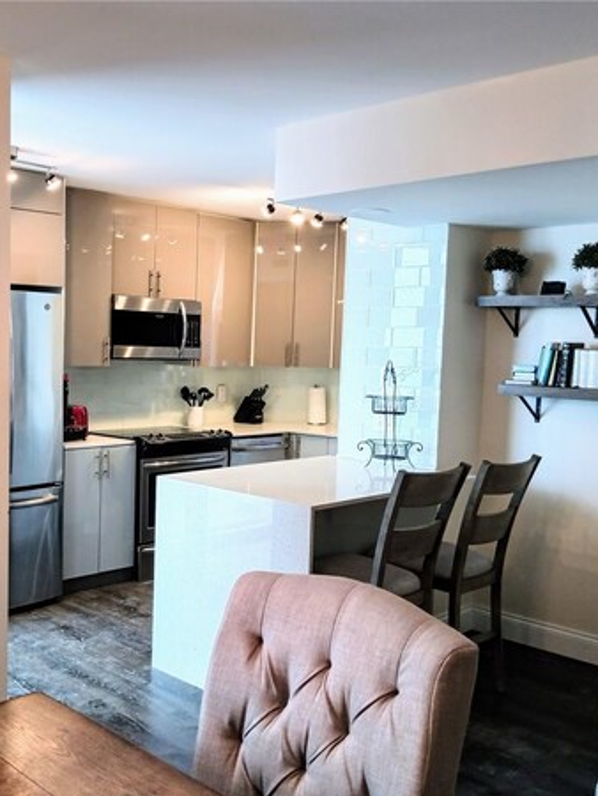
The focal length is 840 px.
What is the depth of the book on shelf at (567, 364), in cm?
377.5
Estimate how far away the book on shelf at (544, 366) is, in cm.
382.4
